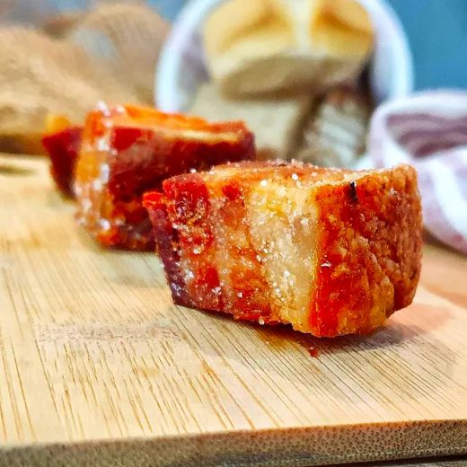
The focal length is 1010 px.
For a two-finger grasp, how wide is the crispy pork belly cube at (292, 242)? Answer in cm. Looks like 3.5 cm.
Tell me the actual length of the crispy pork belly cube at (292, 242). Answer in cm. close to 5.9 cm
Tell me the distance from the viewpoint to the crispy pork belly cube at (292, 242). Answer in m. About 0.223 m from the camera.
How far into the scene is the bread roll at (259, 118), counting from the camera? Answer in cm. Approximately 42.8 cm.
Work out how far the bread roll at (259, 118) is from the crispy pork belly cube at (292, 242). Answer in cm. Just about 21.2 cm.
